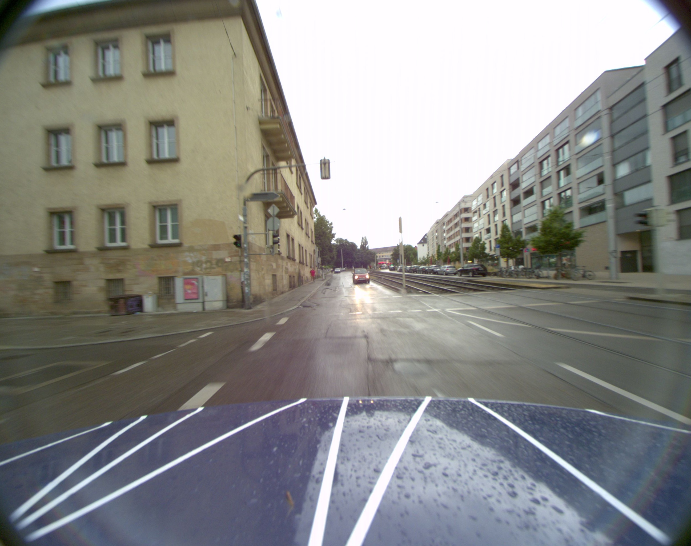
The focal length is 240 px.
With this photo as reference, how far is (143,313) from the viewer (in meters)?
10.3

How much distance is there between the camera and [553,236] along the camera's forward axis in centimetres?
2162

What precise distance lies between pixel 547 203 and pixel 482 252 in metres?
10.5

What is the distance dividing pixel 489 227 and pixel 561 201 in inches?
891

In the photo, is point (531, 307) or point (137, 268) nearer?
point (531, 307)

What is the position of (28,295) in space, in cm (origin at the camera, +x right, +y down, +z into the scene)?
(-1445, 91, 1102)

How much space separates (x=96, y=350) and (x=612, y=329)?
41.5 ft

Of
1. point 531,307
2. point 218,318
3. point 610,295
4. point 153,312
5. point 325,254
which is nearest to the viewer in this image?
point 218,318

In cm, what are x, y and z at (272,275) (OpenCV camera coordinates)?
(-421, 1, 1377)

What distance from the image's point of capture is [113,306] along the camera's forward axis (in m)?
9.87

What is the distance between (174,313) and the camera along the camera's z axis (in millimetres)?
10536

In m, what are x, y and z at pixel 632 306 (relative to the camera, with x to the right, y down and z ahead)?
(10.01, 1.08, 8.50)

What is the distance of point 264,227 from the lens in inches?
493

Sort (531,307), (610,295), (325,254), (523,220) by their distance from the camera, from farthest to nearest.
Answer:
(325,254) > (523,220) > (610,295) > (531,307)

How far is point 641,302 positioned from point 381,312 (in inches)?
412

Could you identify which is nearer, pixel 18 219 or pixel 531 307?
pixel 531 307

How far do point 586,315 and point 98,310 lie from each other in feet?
63.1

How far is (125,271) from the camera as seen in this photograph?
10.7m

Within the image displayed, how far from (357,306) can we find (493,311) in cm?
555

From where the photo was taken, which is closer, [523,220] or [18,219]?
[18,219]

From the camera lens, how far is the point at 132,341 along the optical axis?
617 cm

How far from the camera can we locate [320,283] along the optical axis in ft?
90.0

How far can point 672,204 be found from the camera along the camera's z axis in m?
19.4
